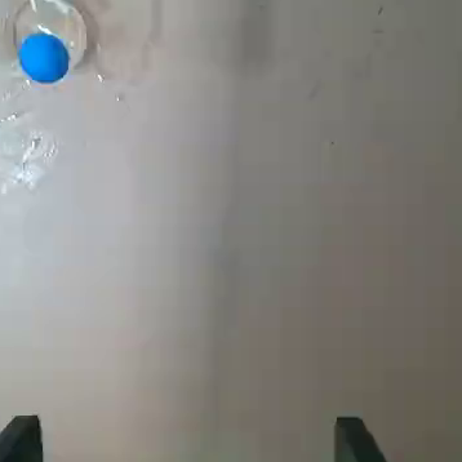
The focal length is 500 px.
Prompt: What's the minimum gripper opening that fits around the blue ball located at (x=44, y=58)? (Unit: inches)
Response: 1.4 inches.

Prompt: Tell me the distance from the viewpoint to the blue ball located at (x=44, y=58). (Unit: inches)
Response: 13.7 inches.

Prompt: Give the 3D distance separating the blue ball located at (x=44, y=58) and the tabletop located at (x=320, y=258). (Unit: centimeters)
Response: 35.3 centimeters.

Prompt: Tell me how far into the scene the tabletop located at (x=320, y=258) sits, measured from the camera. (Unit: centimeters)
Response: 56.6 centimeters.

